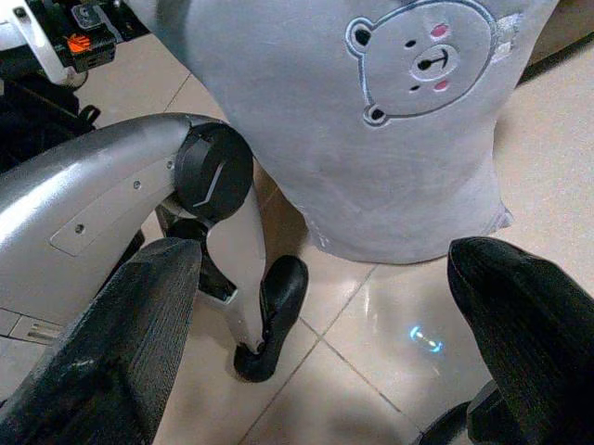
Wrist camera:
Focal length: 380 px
Q: Is point (x=478, y=116) set back farther from the camera than point (x=536, y=178)?
(A) No (B) Yes
A: A
Q: Report the point-to-point distance between point (x=536, y=178) and point (x=360, y=71).
(A) 0.403m (B) 0.245m (C) 1.090m (D) 0.663m
A: A
Q: please estimate depth for point (x=153, y=152)
(A) 0.469m (B) 0.280m
A: B
Q: Camera-wise, point (x=352, y=227) or point (x=521, y=271), which is closer?
(A) point (x=521, y=271) (B) point (x=352, y=227)
A: A
